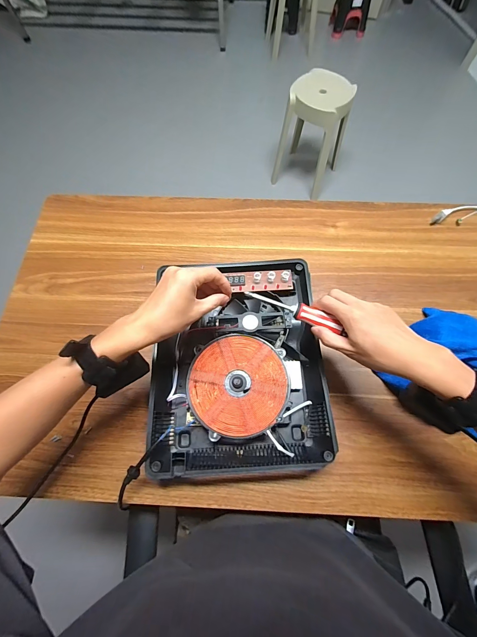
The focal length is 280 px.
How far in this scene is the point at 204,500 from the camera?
0.44 meters

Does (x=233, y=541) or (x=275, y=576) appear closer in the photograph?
(x=275, y=576)

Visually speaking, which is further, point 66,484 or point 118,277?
point 118,277

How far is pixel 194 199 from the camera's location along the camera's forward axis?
64.8cm

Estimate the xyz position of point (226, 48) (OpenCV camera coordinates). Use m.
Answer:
(-0.090, -2.054, 2.167)

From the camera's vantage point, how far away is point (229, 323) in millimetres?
494

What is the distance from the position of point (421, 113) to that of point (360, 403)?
2028 millimetres

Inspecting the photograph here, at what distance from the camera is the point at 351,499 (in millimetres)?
431

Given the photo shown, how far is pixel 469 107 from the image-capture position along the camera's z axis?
171.1 cm

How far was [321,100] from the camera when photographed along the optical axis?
49.15 inches

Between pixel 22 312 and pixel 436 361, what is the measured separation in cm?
66.9

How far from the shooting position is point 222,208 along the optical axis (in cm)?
63.9

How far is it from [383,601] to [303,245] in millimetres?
537

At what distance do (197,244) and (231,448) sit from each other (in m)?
0.40

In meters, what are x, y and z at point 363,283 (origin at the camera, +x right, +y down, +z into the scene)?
(0.247, -0.070, 0.564)

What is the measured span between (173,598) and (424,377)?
333mm

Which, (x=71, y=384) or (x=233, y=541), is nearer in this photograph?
(x=71, y=384)

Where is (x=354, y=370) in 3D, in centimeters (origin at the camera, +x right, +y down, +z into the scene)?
(20.6, 9.3, 50.8)

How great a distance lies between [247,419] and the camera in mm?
426

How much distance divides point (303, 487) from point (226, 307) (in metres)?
0.32

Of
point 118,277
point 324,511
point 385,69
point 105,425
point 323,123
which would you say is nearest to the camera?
point 324,511

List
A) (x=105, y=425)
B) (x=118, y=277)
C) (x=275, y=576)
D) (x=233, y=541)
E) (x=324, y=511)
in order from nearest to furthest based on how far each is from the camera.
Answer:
(x=275, y=576)
(x=233, y=541)
(x=324, y=511)
(x=105, y=425)
(x=118, y=277)

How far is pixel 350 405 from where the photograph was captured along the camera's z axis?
48.4cm
